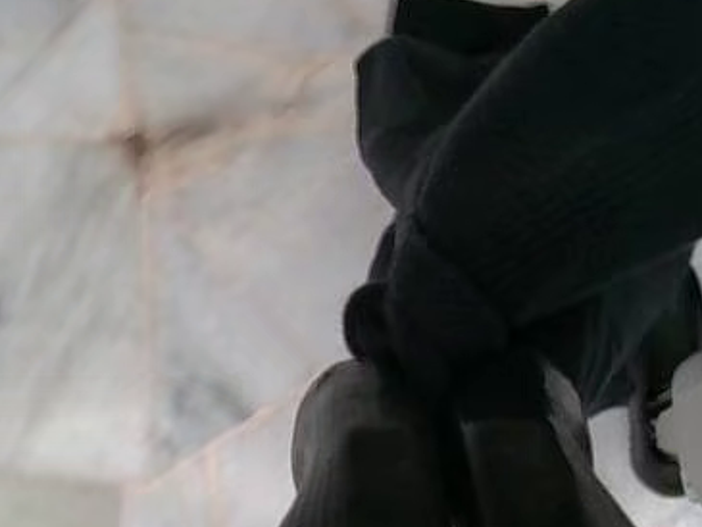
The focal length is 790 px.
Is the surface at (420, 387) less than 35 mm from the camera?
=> no
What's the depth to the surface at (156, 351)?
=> 68.9 cm
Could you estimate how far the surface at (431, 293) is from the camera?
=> 8.2 cm
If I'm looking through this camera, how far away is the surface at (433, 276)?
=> 8.1 cm
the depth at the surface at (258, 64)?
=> 66.8 cm
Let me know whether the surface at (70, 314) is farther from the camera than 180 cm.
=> no
